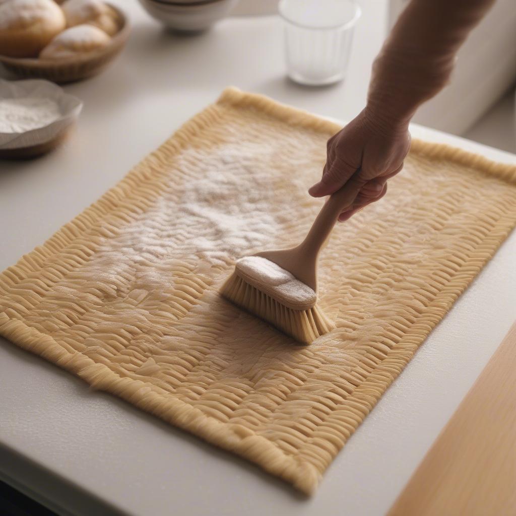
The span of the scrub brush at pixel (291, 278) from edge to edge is 11.7 centimeters.
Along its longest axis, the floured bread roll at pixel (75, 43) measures 9.4 centimeters.
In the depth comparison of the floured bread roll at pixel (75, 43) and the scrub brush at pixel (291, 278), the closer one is the scrub brush.
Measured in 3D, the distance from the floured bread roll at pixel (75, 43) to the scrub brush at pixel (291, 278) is 54.6 centimeters.
